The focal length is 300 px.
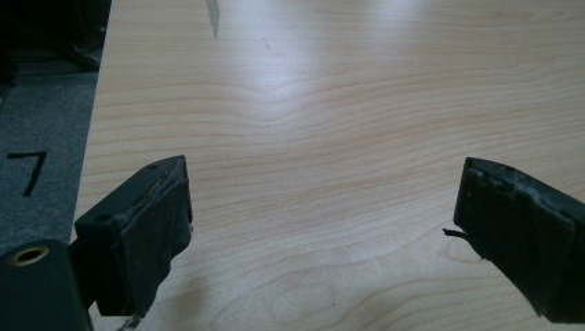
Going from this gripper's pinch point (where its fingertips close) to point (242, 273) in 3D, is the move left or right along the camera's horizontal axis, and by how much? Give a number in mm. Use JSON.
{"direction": "left", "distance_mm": 28}

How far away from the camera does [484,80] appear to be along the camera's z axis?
223mm

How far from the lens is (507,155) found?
0.566 feet

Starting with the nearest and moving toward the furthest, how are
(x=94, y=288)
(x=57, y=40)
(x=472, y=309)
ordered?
1. (x=94, y=288)
2. (x=472, y=309)
3. (x=57, y=40)

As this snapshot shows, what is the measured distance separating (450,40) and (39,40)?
1317mm

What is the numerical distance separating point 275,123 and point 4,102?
129.0 cm

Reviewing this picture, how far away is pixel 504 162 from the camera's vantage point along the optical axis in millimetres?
168

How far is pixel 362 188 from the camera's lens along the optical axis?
143 millimetres

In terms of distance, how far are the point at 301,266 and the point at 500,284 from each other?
0.082 metres

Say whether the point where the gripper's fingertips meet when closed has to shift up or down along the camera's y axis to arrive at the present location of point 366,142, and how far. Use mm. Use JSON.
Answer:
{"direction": "up", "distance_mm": 20}

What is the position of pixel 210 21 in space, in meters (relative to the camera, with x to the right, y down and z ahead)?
(-0.062, -0.108, 0.224)

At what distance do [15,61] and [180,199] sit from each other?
1491 mm

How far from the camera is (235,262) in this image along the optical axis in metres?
0.113

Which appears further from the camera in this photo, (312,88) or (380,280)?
(312,88)

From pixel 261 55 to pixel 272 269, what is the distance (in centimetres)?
14.6

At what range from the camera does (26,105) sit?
1008mm

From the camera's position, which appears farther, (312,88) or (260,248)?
(312,88)

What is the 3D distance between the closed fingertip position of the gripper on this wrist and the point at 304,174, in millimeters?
31

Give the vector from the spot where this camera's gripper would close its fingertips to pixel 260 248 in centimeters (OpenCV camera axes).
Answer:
(-2.2, 2.5, 0.4)

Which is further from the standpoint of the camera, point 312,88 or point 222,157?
point 312,88

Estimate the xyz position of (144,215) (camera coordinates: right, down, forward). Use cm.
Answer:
(-3.4, 1.1, 6.8)

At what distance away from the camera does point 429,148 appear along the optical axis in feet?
0.548

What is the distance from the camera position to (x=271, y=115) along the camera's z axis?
6.59 inches

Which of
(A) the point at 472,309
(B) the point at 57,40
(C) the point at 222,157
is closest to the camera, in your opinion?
(A) the point at 472,309

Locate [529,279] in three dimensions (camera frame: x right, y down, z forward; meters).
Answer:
(0.056, 0.027, 0.070)

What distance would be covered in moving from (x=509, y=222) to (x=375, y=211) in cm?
6.4

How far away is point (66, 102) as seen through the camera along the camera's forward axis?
104.2 centimetres
